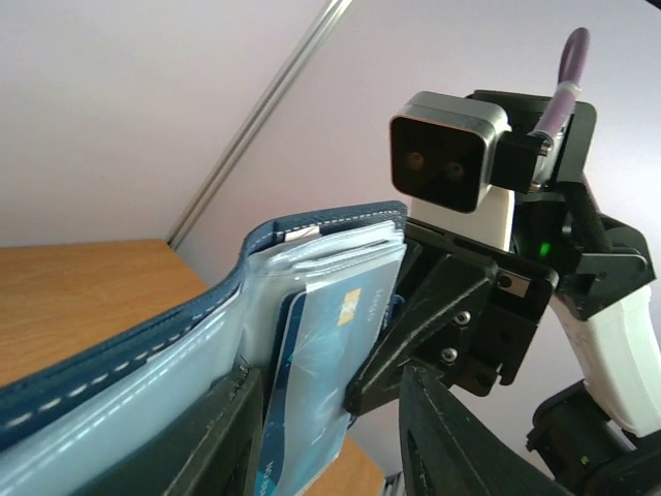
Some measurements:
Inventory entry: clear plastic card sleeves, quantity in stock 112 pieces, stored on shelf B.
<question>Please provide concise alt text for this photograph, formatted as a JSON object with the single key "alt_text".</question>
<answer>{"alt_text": "A black robotic gripper beside a navy card holder with clear sleeves containing blue cards, above a wooden surface."}</answer>
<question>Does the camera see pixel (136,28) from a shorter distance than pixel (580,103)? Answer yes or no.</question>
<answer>no</answer>
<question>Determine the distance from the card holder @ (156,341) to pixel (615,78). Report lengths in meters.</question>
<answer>I get 0.839 m.</answer>
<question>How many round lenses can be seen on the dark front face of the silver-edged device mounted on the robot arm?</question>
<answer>Two round lenses can be seen on the dark front face of the device.</answer>
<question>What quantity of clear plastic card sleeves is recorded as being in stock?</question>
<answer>The recorded quantity in stock is 112 pieces.</answer>
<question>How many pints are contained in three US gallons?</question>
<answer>Three US gallons contain 24 US pints.</answer>
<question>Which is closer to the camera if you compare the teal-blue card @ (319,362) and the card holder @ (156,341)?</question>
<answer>The card holder is closest.</answer>
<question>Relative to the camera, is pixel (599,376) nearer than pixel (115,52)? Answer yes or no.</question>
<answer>yes</answer>
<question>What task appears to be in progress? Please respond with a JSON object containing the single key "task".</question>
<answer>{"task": "Robotic grippers appear to be handling a card in a card holder, either inserting it or removing it."}</answer>
